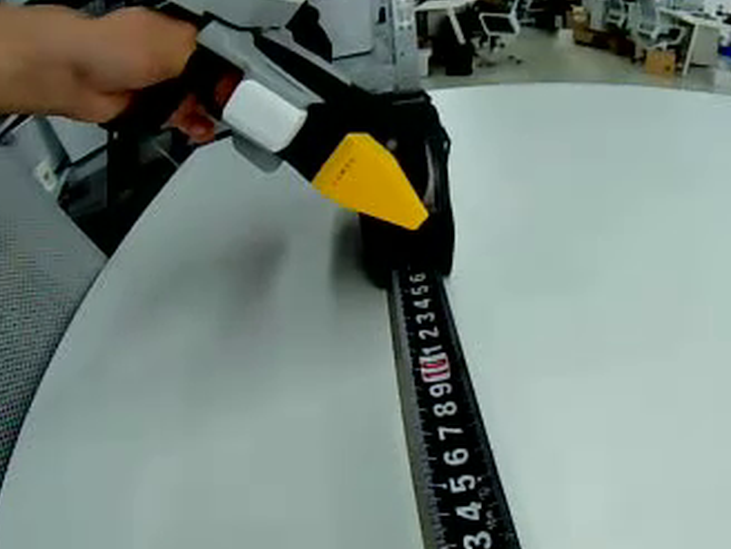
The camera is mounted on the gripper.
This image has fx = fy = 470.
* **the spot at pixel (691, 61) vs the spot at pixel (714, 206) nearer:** the spot at pixel (714, 206)
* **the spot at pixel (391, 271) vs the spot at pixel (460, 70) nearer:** the spot at pixel (391, 271)
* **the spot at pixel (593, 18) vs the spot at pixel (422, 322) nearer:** the spot at pixel (422, 322)
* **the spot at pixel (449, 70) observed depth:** 3.61 m
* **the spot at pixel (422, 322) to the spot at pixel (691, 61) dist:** 4.76 m
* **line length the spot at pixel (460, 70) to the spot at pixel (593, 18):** 1.94 m
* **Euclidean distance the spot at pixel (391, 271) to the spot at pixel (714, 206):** 0.23 m
